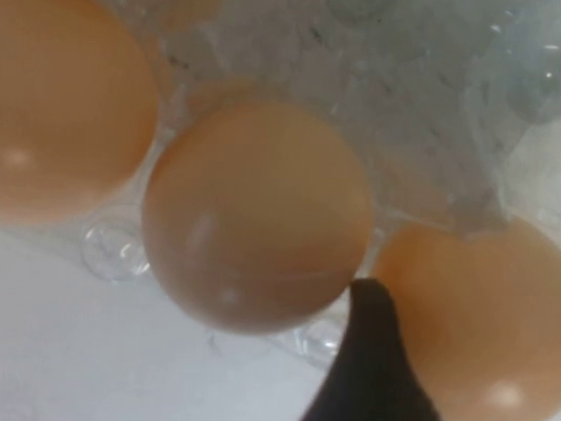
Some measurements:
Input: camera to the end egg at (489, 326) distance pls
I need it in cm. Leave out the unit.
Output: 11.8
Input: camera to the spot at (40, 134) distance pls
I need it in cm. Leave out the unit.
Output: 10.7
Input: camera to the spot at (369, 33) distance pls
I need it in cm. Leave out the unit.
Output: 14.6
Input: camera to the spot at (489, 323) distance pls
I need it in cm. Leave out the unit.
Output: 11.8
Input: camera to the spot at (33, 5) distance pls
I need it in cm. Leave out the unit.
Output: 10.8
